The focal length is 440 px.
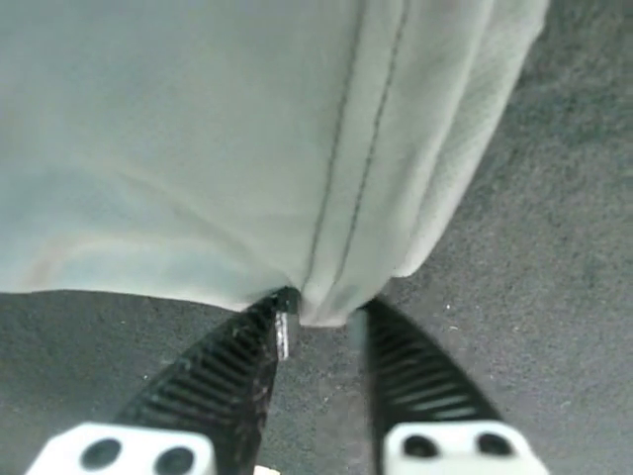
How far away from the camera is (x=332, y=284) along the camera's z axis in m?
0.139

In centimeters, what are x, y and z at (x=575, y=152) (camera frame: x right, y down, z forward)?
(6.5, -2.2, 11.7)

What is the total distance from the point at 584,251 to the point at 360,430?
11.9cm

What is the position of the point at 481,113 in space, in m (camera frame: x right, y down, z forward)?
(0.037, -0.030, 0.107)

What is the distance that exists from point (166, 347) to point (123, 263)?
0.047m

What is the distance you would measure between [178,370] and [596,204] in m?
0.117

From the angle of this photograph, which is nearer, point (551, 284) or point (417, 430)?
point (417, 430)

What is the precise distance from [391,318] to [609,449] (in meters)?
0.145

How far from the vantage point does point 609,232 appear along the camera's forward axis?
0.424 ft

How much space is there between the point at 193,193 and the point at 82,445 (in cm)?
7.6

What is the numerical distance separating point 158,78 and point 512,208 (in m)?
0.103

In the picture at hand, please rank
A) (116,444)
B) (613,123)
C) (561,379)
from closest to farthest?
(116,444)
(613,123)
(561,379)

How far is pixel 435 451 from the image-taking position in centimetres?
7.7

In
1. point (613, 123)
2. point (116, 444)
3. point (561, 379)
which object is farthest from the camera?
point (561, 379)

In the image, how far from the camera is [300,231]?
13.5 cm

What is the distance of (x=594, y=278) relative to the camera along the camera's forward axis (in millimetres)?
139

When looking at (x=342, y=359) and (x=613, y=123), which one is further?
(x=342, y=359)

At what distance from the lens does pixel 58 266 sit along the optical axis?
143 millimetres

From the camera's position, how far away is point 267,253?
0.140 metres

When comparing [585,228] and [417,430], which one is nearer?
[417,430]

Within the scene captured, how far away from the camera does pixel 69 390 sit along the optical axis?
0.198 meters

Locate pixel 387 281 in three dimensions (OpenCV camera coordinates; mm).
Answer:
(19, 14, 138)

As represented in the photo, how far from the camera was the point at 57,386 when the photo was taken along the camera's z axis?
0.647 ft
